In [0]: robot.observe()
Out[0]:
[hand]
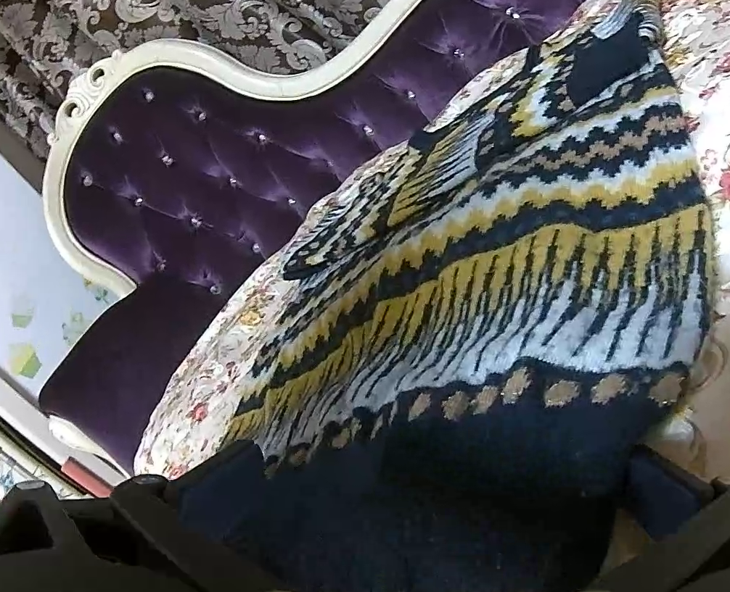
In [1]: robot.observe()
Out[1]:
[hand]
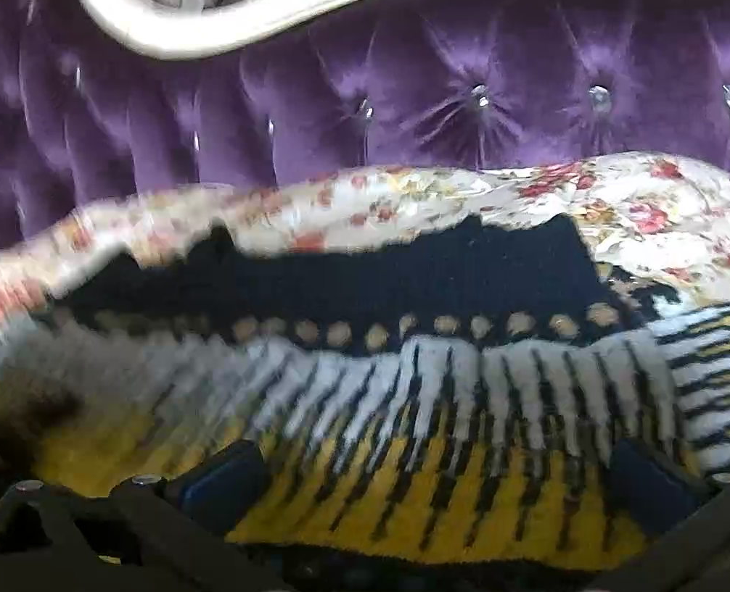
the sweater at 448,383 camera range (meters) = 0.168
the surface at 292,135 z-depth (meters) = 0.458
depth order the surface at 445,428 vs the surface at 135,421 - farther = surface at 135,421
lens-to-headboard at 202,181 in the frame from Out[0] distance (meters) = 0.923
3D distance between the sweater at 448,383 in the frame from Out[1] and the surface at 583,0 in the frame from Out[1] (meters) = 0.294
